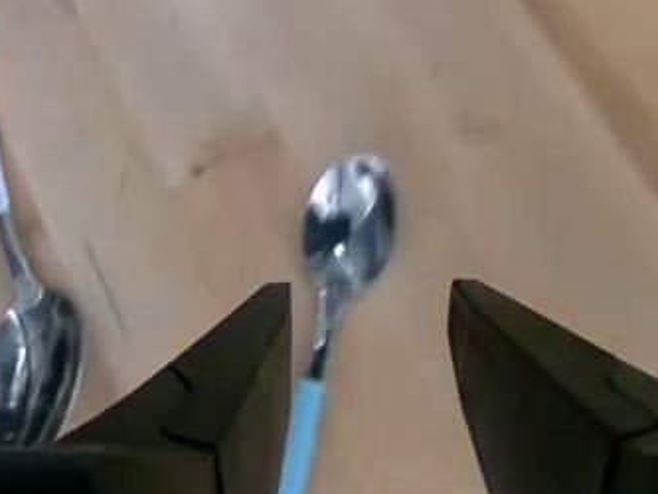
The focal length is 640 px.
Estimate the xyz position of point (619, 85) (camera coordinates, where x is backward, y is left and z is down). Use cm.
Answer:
(-19.1, -8.7, -4.8)

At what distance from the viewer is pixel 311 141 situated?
0.210 metres

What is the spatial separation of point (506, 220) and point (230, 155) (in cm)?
9.2

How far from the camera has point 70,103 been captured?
23.2cm

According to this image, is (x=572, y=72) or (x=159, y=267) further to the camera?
(x=159, y=267)

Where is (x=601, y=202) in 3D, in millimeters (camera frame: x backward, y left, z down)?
(-189, -80, -13)

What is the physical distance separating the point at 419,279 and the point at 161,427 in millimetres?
143

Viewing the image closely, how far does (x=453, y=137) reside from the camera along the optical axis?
0.658ft

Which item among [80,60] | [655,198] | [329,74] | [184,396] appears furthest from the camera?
[80,60]

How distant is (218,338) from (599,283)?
5.46 inches

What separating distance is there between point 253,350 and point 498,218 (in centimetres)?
13.2

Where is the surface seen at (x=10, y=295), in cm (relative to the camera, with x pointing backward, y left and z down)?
(-22.9, 11.3, 1.7)

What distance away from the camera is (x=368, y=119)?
20.7cm

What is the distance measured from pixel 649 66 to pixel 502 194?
57 mm

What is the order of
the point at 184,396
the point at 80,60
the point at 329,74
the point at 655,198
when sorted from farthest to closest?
the point at 80,60
the point at 329,74
the point at 655,198
the point at 184,396

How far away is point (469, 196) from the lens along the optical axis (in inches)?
7.79

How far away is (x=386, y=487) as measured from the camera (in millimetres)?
196

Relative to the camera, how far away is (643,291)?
18.5cm

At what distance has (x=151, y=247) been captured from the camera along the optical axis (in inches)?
8.63

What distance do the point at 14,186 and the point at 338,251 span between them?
4.92 inches

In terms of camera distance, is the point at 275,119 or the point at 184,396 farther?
the point at 275,119

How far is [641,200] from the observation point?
187mm

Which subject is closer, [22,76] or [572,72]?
[572,72]
